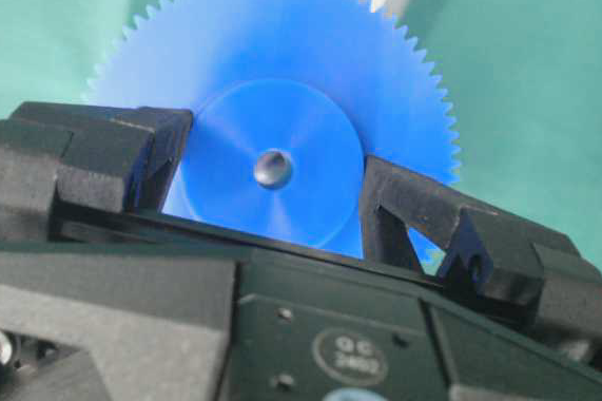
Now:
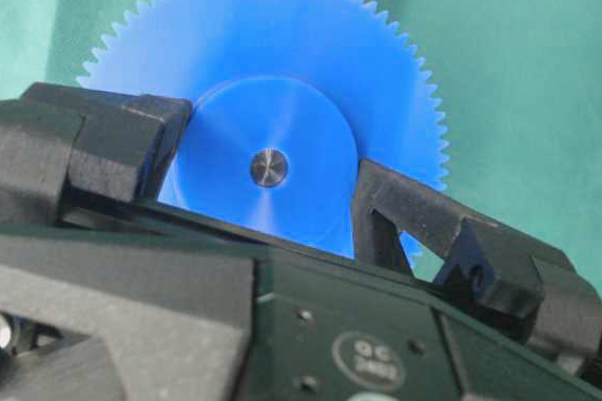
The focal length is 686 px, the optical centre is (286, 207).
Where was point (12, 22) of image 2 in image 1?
[83, 41]
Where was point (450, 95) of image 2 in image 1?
[479, 123]
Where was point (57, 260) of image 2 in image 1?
moved
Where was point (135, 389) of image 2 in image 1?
moved
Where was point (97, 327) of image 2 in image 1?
moved
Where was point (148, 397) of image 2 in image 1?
moved
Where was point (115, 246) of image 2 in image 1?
moved
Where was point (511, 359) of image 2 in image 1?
on the gripper
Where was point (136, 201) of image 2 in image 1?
on the gripper
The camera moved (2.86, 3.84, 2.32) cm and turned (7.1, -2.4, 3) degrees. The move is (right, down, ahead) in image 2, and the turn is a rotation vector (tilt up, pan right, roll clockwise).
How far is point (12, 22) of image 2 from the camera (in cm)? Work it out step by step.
Same point in image 1: (83, 41)
Lens distortion: small
Corrected for the turn = (83, 41) rotated by (-7.1, 2.4, -3) degrees = (112, 140)
Parallax in y = 140 - 22 = 118 px
Pixels from centre = 140 - 207 = -67 px
Depth = (focal length * move down - pixels from centre * move ahead) / parallax = (686 * 3.84 - (-67) * 2.32) / 118 = (2634.24 - (-155.44)) / 118 = 2789.68 / 118 = 23.6 cm
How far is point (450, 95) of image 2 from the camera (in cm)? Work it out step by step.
Same point in image 1: (479, 123)
Lens distortion: small
Corrected for the turn = (479, 123) rotated by (-7.1, 2.4, -3) degrees = (506, 197)
Parallax in y = 197 - 95 = 102 px
Pixels from centre = 197 - 207 = -10 px
Depth = (focal length * move down - pixels from centre * move ahead) / parallax = (686 * 3.84 - (-10) * 2.32) / 102 = (2634.24 - (-23.2)) / 102 = 2657.44 / 102 = 26.1 cm
